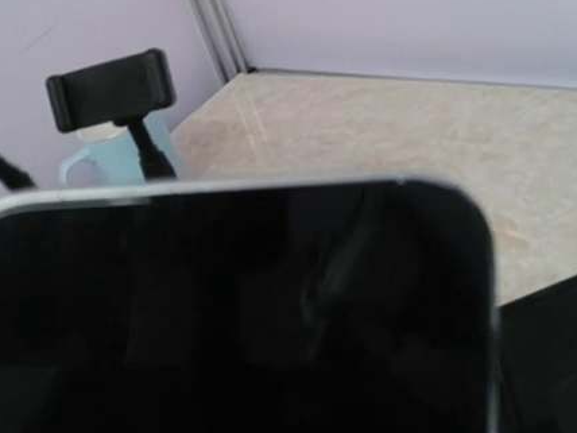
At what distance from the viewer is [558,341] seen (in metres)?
0.321

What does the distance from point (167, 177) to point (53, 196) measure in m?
0.386

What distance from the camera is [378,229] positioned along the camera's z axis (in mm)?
88

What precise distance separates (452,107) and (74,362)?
2.104 feet

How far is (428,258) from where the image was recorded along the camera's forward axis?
0.294ft

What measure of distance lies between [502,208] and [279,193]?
490 millimetres

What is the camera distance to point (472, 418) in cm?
9.2

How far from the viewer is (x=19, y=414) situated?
3.37 inches

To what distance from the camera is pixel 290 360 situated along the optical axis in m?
0.088

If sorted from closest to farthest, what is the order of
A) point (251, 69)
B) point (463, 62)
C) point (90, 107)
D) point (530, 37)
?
point (90, 107)
point (530, 37)
point (463, 62)
point (251, 69)

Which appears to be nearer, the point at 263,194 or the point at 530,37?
the point at 263,194

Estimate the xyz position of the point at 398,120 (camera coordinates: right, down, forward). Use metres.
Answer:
(0.112, -0.097, 0.697)

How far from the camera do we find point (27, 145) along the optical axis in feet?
2.396

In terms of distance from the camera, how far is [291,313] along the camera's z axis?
3.45 inches

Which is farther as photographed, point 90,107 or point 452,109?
point 452,109

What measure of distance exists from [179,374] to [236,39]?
0.882 m

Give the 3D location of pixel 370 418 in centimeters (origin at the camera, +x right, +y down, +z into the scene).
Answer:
(1.1, 2.7, 8.9)

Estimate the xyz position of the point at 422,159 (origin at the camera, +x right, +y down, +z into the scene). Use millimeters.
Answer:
(124, -52, 630)

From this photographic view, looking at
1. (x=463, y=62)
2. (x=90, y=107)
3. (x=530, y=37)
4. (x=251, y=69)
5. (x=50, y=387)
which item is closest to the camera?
(x=50, y=387)

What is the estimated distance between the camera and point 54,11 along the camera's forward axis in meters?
0.726

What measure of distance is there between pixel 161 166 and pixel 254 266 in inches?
15.28

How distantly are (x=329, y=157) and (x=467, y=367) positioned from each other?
594 mm

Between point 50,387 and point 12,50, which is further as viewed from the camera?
point 12,50
